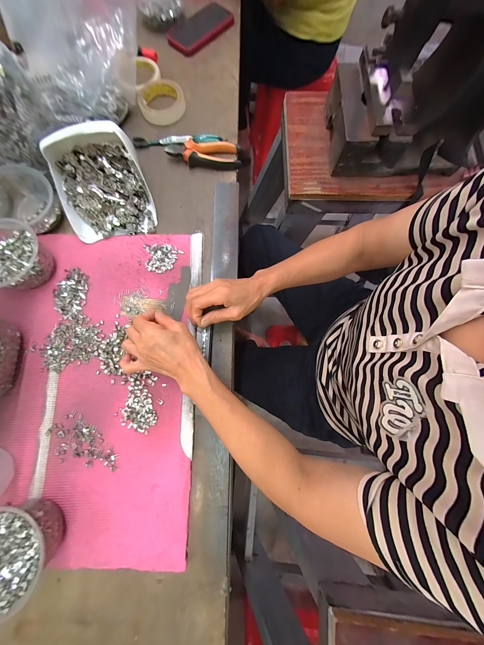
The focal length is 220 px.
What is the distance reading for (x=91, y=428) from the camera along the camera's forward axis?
342 mm

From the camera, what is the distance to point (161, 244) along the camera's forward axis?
0.40 metres

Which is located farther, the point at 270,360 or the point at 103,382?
the point at 270,360

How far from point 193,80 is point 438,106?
1.706ft

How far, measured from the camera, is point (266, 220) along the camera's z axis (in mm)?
1068

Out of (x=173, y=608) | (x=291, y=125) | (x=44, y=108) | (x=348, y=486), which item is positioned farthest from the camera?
(x=291, y=125)

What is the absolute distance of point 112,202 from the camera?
1.275 feet

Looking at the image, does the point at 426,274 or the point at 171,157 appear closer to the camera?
the point at 426,274

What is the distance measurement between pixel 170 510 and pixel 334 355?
1.226ft

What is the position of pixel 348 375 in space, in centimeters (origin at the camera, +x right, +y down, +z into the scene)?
(16.4, 8.1, 33.2)

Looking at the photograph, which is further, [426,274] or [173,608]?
[173,608]

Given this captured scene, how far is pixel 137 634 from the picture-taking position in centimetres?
30.2

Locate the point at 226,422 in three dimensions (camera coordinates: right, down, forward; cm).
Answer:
(-2.1, 13.0, 28.0)

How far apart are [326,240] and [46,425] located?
55.4cm

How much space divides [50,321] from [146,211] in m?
0.26

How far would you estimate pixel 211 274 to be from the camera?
0.40 m

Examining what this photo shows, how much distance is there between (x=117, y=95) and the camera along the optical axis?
0.44 m

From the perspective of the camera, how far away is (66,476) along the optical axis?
0.33 metres

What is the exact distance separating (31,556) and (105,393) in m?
0.19

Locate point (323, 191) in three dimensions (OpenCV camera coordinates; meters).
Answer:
(0.182, -0.296, 0.486)

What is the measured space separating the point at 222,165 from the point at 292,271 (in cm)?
28.2

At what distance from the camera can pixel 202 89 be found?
51.3 centimetres

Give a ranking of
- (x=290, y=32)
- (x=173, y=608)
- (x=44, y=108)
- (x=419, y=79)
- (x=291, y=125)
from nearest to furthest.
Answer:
(x=173, y=608)
(x=44, y=108)
(x=419, y=79)
(x=291, y=125)
(x=290, y=32)
